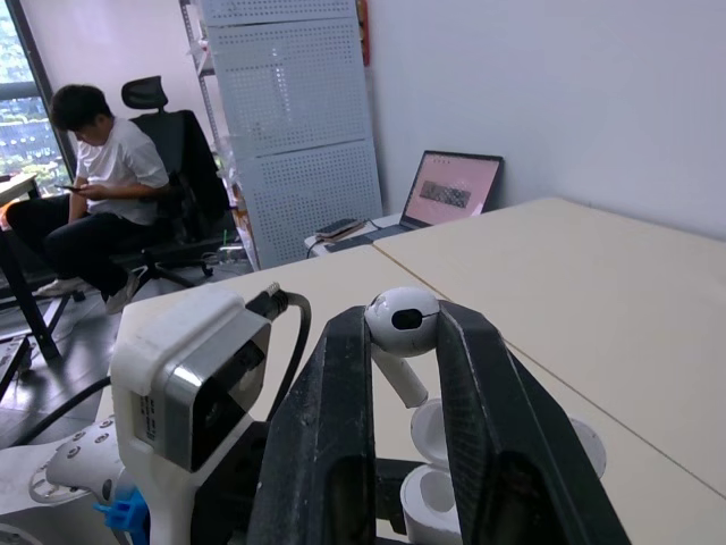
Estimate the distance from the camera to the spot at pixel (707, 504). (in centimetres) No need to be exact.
27
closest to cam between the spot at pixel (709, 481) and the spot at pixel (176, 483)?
spot at pixel (176, 483)
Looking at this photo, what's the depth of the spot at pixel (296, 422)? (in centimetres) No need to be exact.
7
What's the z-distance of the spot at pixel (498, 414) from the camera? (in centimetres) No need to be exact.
6
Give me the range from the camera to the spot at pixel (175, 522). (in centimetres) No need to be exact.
14
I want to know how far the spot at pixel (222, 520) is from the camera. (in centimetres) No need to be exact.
14
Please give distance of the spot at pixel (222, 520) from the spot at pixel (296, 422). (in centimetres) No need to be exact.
11
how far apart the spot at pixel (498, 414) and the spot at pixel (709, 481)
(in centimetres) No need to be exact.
31
